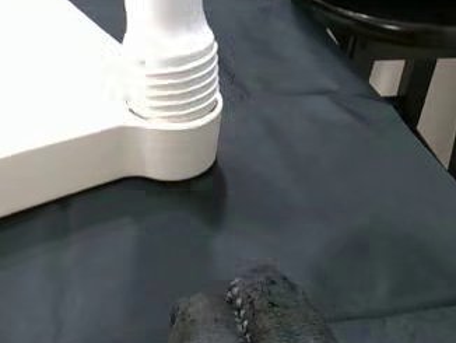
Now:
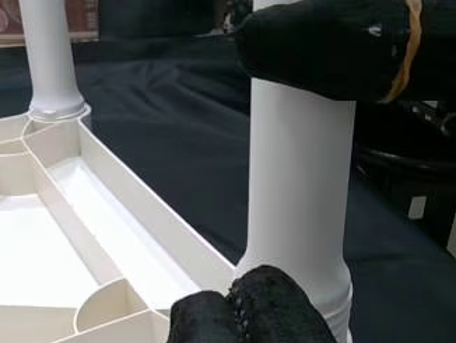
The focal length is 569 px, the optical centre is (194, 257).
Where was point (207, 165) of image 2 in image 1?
hidden
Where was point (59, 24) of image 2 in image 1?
out of view
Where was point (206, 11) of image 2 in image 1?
out of view
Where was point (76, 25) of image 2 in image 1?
out of view
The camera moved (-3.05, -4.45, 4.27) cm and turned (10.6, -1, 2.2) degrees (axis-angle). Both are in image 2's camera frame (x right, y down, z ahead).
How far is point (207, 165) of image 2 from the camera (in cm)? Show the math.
In image 1: hidden, so can't triangulate
Estimated depth ≈ 49.4 cm
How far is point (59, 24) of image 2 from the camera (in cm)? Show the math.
In image 1: out of view, so can't triangulate
Estimated depth ≈ 48.9 cm
